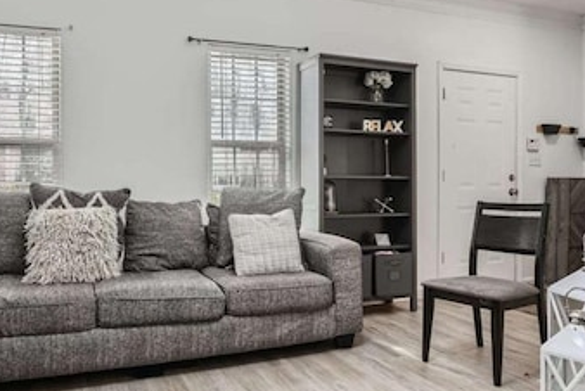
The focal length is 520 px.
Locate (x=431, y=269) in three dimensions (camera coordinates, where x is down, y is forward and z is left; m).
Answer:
(0.64, 4.74, -1.21)

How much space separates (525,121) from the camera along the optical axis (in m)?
5.19

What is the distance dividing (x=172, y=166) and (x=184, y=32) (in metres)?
0.98

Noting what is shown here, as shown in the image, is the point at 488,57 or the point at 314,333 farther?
the point at 488,57

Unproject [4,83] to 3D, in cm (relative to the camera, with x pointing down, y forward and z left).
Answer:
(-72, 320, 187)

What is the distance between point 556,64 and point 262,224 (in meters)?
3.83

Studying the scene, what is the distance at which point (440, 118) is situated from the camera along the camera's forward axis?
4754 mm

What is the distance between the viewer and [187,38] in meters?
3.69

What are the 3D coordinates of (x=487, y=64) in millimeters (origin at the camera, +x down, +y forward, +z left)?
(-1223, 4962, -1791)

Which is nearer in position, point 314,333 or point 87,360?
point 87,360

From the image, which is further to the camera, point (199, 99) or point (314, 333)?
point (199, 99)

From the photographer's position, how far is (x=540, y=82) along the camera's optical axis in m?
5.26

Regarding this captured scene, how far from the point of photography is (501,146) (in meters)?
5.06

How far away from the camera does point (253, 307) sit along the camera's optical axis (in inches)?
113

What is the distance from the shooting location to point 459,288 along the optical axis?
113 inches

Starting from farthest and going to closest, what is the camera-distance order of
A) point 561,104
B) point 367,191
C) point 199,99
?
point 561,104 → point 367,191 → point 199,99

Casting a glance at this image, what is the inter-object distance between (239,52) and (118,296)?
211 cm

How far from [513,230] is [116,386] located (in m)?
2.38

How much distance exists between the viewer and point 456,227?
4864 millimetres

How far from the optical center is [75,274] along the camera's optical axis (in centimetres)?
268

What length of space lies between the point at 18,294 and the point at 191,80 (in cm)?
195

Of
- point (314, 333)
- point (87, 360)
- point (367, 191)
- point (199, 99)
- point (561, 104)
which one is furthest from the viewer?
point (561, 104)

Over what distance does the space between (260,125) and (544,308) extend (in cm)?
223
